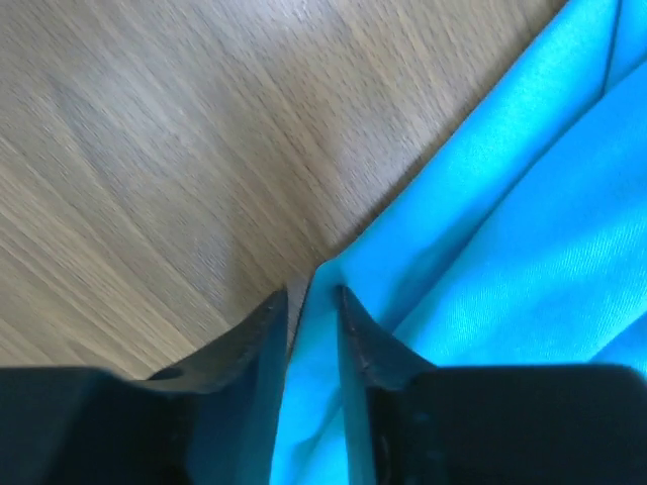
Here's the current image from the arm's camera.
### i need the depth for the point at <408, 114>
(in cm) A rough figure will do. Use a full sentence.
The point at <408, 114> has a depth from the camera of 13 centimeters.

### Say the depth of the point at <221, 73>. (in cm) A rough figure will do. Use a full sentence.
The distance between the lens and the point at <221, 73> is 12 centimeters.

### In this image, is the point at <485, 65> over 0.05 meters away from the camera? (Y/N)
Y.

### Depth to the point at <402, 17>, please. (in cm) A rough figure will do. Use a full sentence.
The point at <402, 17> has a depth from the camera of 12 centimeters.

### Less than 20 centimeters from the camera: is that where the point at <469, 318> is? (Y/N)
Y.

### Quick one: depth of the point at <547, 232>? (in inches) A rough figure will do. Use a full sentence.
Seen from the camera, the point at <547, 232> lies at a depth of 5 inches.

